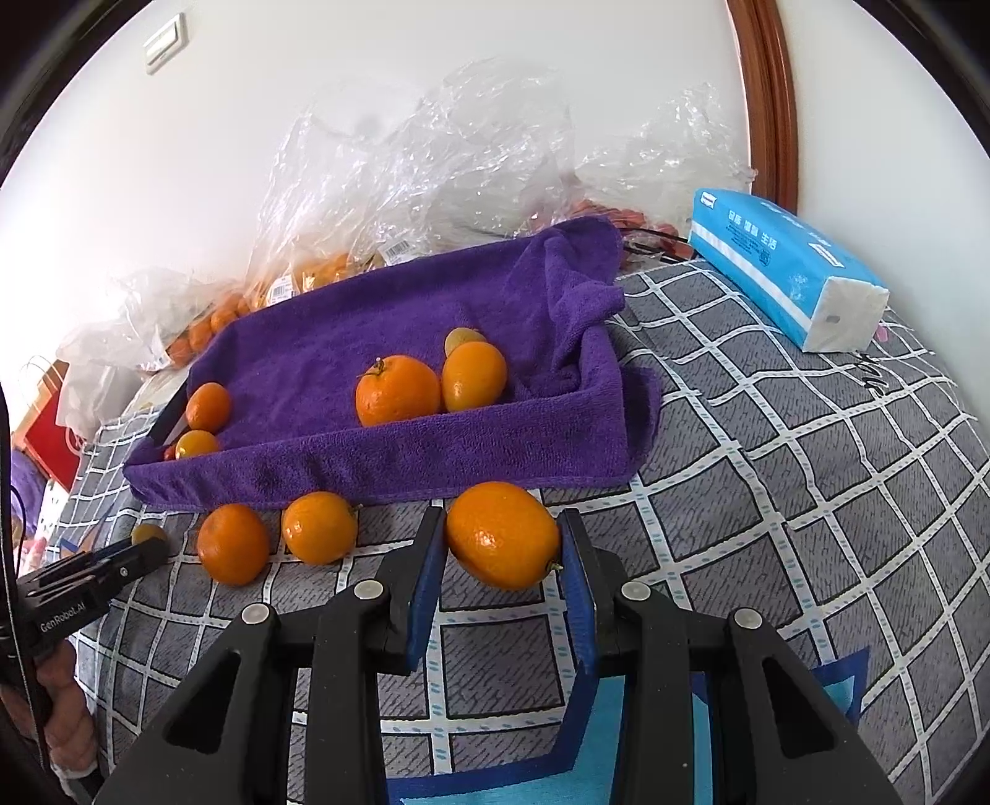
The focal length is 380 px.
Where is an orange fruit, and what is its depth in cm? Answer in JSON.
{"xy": [503, 537], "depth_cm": 9.9}
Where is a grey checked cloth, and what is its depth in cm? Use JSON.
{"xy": [812, 490], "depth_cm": 11.7}
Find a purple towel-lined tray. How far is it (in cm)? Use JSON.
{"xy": [572, 420], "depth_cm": 13.9}
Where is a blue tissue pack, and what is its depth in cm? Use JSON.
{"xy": [812, 289], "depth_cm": 14.9}
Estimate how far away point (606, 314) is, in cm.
17.0
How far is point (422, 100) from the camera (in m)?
0.321
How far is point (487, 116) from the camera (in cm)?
22.0
